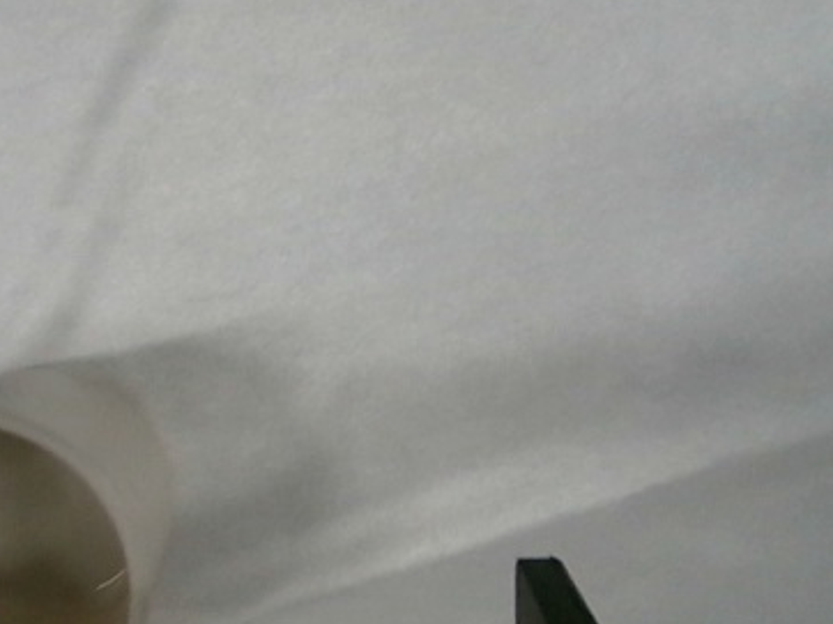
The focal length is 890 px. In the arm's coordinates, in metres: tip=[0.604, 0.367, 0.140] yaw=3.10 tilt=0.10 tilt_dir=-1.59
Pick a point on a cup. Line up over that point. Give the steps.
Cup: pixel (31, 477)
Spot straight below the gripper: (282, 417)
Gap right in the picture ≈ -0.086 m
Gap up in the picture ≈ -0.018 m
Picture right, in the arm's axes = (cos(yaw), sin(yaw)) = (cos(3.10), sin(3.10)) = (-0.999, 0.042)
Picture up, in the arm's axes = (-sin(yaw), cos(yaw)) = (-0.042, -0.999)
Move = gap right · picture right + gap up · picture up = -0.086 · (-0.999, 0.042) + (-0.018) · (-0.042, -0.999) = (0.087, 0.014) m
Goal = tip + move = (0.604, 0.367) + (0.087, 0.014) = (0.691, 0.381) m
Distance to move = √(0.087² + 0.014²) = 0.088 m
Already lined up (within 0.02 m)? 0.088 ≥ 0.02, so no
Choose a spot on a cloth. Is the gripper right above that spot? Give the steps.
Cloth: pixel (507, 97)
Spot straight below the gripper: (282, 417)
Gap right in the picture ≈ 0.079 m
Gap up in the picture ≈ 0.108 m
Picture right, in the arm's axes = (cos(yaw), sin(yaw)) = (cos(3.10), sin(3.10)) = (-0.999, 0.042)
Picture up, in the arm's axes = (-sin(yaw), cos(yaw)) = (-0.042, -0.999)
Move = gap right · picture right + gap up · picture up = 0.079 · (-0.999, 0.042) + 0.108 · (-0.042, -0.999) = (-0.083, -0.105) m
Goal = tip + move = (0.604, 0.367) + (-0.083, -0.105) = (0.521, 0.262) m
Distance to move = √((-0.083)² + (-0.105)²) = 0.134 m
Lined up (within 0.02 m)? 0.134 ≥ 0.02, so no
